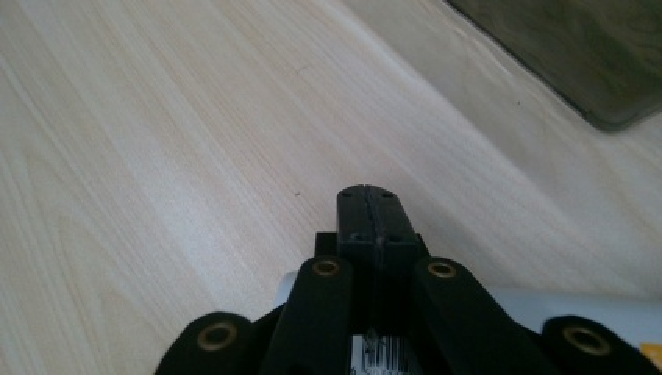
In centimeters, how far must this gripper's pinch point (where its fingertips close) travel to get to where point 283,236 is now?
4.0

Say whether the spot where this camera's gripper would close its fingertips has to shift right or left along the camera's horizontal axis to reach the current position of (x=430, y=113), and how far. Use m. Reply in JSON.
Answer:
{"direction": "right", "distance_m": 0.033}

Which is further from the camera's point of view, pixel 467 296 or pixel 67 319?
pixel 67 319

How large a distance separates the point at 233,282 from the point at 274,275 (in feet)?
0.056

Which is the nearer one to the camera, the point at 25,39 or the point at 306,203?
the point at 306,203

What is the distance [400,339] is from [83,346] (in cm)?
13.7

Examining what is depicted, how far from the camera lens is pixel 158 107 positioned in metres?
0.161

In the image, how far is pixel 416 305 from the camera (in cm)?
6.8

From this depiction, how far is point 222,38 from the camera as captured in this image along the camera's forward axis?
6.47 inches

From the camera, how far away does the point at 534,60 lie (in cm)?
13.1

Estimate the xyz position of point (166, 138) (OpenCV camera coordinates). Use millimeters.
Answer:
(-76, -23, 156)

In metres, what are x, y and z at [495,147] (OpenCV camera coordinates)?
(0.065, -0.016, 0.134)

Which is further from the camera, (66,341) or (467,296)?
(66,341)

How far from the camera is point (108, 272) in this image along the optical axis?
5.72 inches

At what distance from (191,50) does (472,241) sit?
154 millimetres

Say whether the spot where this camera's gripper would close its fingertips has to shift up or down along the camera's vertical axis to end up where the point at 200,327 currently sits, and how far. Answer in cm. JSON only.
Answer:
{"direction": "down", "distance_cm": 1.7}

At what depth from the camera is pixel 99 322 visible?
5.55 inches

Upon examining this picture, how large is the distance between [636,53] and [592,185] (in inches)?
1.88

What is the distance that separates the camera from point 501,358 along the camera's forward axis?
0.048 metres

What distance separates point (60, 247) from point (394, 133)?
0.157 meters

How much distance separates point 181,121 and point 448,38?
0.412 ft

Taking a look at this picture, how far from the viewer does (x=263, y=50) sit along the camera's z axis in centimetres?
15.9

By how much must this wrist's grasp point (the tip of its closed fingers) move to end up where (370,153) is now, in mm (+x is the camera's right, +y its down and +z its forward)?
(8, -20, 28)

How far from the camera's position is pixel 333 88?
0.150 metres

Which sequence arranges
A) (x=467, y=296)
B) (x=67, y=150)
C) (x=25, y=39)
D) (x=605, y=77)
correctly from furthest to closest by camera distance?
(x=25, y=39)
(x=67, y=150)
(x=605, y=77)
(x=467, y=296)

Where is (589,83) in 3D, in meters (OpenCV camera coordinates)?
(0.091, -0.036, 0.118)

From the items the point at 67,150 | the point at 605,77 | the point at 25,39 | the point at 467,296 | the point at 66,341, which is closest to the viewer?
the point at 467,296
